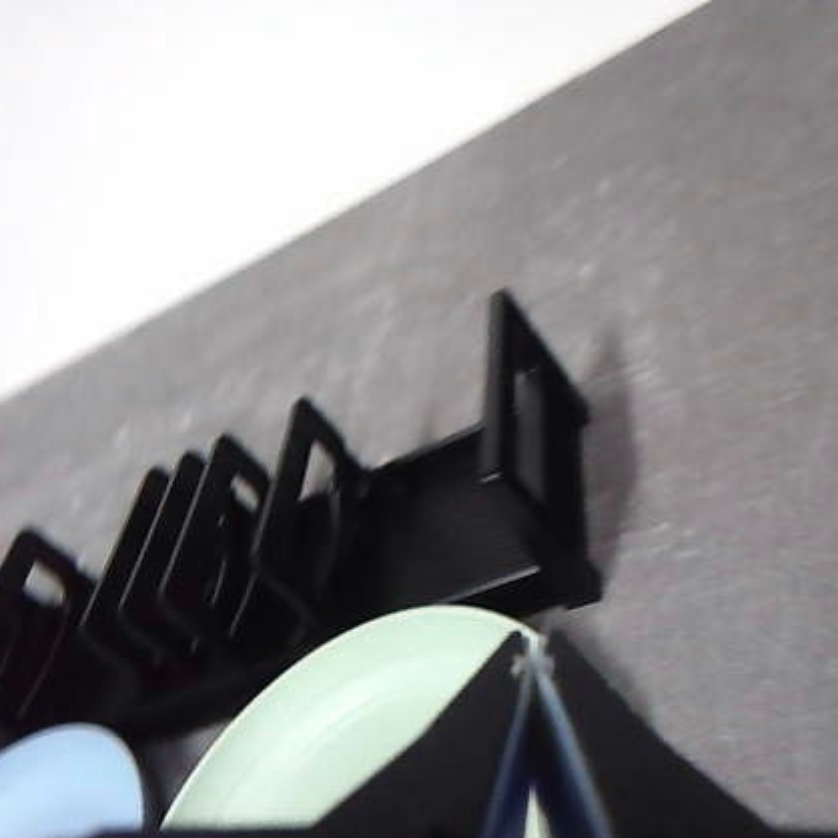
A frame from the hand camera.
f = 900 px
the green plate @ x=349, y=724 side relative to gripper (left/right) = left
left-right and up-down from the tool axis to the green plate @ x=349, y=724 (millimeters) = 77 to the left, then 160 down
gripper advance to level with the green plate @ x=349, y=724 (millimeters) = 200
